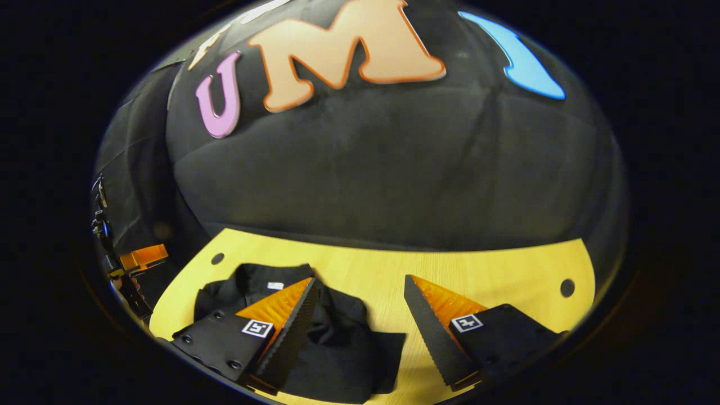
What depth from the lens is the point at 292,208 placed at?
445mm

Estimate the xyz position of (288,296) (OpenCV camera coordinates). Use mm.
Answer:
(-44, 58, 109)

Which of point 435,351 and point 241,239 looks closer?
point 435,351

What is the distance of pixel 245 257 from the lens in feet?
1.32

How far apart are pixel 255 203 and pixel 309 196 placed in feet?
0.61

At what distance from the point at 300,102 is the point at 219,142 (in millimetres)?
294

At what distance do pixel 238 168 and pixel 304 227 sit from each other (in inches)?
10.30

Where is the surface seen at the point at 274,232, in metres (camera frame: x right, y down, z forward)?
(-0.234, 0.039, 0.509)

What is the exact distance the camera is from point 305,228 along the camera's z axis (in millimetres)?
469

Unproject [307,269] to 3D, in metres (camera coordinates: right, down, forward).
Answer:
(-0.090, 0.106, 0.336)

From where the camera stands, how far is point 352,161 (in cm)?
33.9

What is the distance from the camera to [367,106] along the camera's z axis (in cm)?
26.8

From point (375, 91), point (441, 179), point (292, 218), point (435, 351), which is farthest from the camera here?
point (292, 218)

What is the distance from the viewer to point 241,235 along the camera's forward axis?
48.6 cm

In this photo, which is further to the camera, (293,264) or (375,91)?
(293,264)

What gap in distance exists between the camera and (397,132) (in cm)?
28.5

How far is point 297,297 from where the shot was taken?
109 millimetres

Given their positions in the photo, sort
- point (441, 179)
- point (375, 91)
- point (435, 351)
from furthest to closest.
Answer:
point (441, 179), point (375, 91), point (435, 351)

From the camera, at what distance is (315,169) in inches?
14.42

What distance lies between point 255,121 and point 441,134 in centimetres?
38.6

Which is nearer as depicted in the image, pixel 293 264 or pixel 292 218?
pixel 293 264

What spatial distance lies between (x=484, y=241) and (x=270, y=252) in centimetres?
50.0

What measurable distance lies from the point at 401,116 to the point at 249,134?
1.111ft
